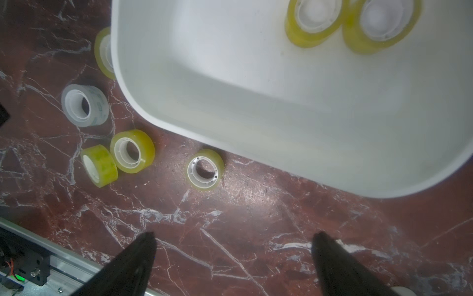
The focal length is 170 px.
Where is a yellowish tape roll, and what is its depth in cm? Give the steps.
Position in the image: (97, 160)
Edges: (91, 147), (108, 183)
Apparent size = sqrt((108 - 91)**2 + (183 - 147)**2) = 40 px
True size ~ 4.6 cm
Distance = focal length * true size / apparent size = 170 * 4.6 / 40 = 19.5 cm
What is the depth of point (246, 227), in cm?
21.2
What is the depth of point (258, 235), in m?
0.212
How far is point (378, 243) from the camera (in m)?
0.187
